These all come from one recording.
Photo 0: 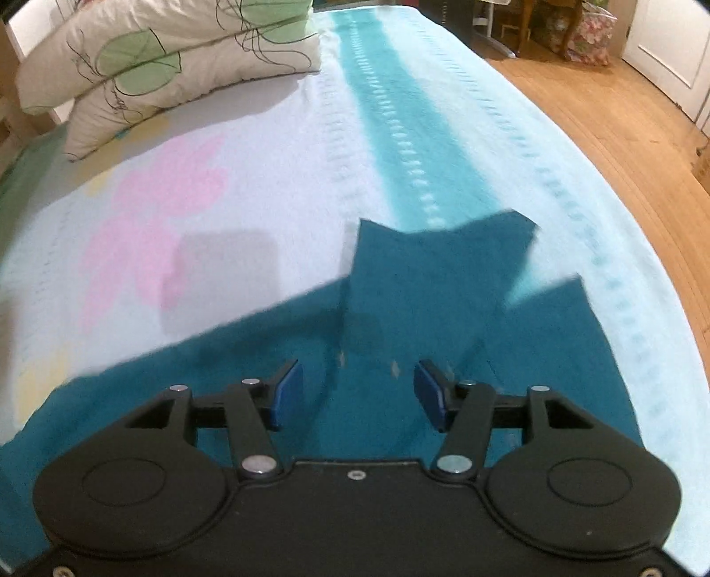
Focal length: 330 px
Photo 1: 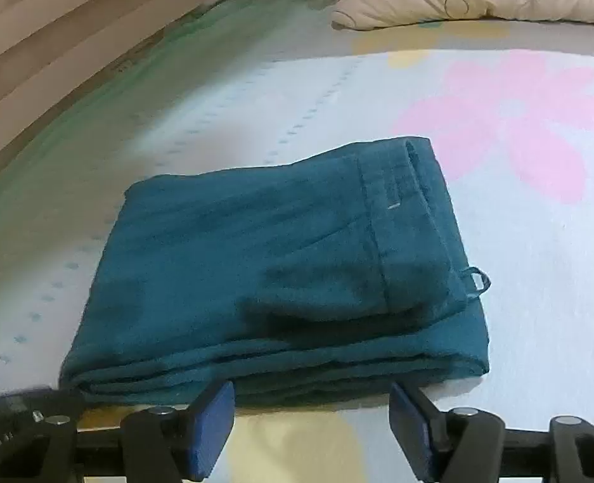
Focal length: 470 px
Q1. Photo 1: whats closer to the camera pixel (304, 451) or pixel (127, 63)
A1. Pixel (304, 451) sits closer.

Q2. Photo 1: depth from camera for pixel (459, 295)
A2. Roughly 25.1 centimetres.

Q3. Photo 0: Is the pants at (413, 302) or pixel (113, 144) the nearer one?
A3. The pants at (413, 302) is nearer.

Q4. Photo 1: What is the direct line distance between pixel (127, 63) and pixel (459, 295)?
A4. About 93.1 centimetres.

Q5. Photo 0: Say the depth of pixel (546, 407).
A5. Estimated at 8.3 centimetres.

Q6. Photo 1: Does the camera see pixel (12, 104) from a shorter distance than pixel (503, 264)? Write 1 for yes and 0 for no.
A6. 0

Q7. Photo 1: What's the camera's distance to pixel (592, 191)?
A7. Looks like 32.5 centimetres.

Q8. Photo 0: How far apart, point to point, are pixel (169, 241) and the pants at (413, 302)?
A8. Estimated: 26.7 centimetres.

